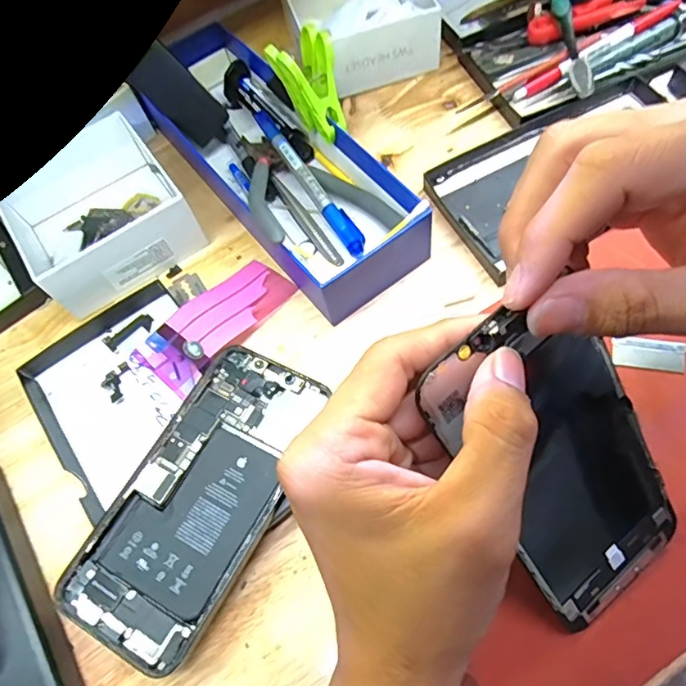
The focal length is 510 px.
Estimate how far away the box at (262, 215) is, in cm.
35.3
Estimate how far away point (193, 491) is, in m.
0.263
